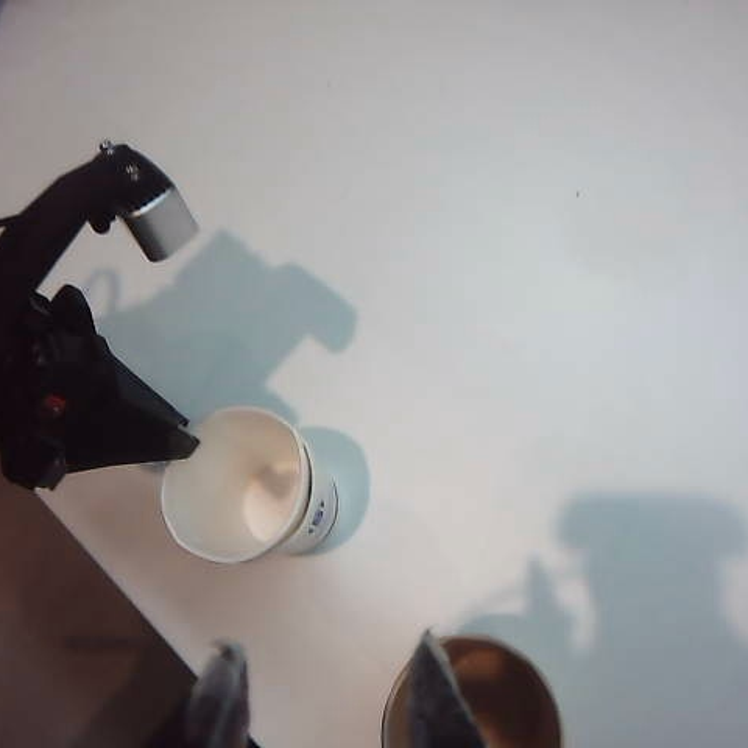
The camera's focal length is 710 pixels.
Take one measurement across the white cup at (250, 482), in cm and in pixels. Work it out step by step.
True size ~ 7.9 cm
Edge pixels: (161, 496), (323, 471)
Size in pixels = sqrt((323 - 161)**2 + (496 - 471)**2) = 164 px
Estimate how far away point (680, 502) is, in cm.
39.2
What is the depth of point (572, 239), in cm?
45.4
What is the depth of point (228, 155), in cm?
53.0
